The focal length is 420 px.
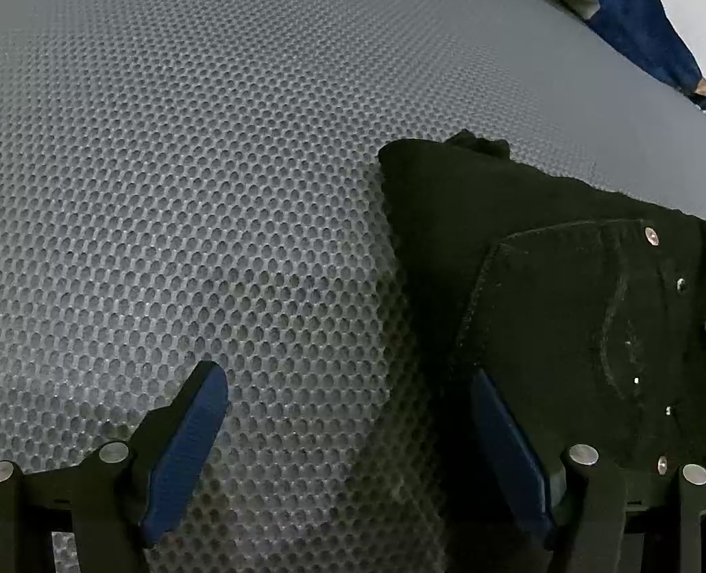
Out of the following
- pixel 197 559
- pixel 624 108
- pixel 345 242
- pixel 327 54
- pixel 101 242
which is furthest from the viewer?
pixel 624 108

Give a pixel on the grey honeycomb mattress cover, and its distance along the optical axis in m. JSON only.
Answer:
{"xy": [138, 135], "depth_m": 0.152}

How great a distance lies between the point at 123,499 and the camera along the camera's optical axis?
6.5cm

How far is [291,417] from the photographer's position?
0.14 metres

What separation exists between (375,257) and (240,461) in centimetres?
9.3

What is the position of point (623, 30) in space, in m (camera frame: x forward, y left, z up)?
(0.379, -0.346, 0.315)

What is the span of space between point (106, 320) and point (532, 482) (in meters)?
0.13

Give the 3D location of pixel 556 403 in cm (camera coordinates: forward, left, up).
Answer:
(12.4, -6.7, -3.9)

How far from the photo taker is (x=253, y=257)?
15.1 centimetres

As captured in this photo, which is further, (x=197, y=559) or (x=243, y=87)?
(x=243, y=87)

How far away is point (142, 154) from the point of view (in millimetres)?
148

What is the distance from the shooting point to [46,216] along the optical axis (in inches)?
5.03

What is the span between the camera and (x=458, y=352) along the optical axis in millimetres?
128

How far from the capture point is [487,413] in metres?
0.10

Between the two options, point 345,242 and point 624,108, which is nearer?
point 345,242

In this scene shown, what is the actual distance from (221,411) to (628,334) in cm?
14.3

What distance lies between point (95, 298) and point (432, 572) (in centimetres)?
15.7

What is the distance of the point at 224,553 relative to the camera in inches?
4.39
